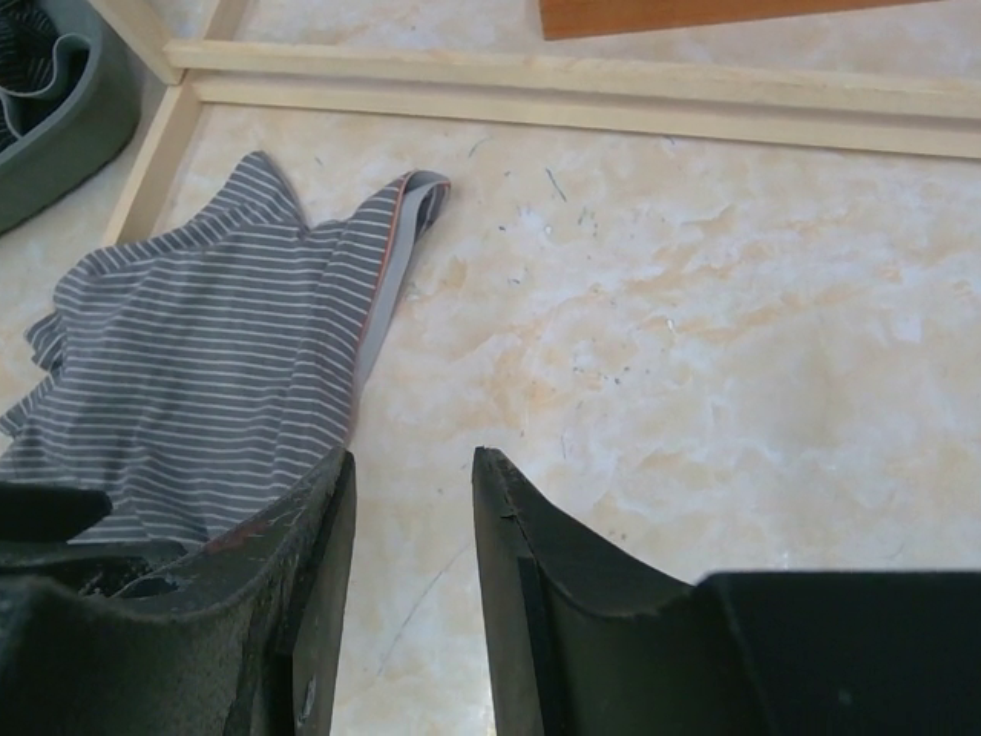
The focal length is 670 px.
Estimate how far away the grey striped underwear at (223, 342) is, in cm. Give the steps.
Actual span ≈ 18.7 cm
Endpoints: (64, 277), (355, 396)
Apparent span = √((355 - 64)² + (396 - 277)²) = 314 px
Depth = focal length · actual span / apparent span = 670 · 18.7 / 314 = 39.9 cm
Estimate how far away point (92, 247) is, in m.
0.449
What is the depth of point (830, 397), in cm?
30.5
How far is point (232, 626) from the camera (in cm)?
5.7
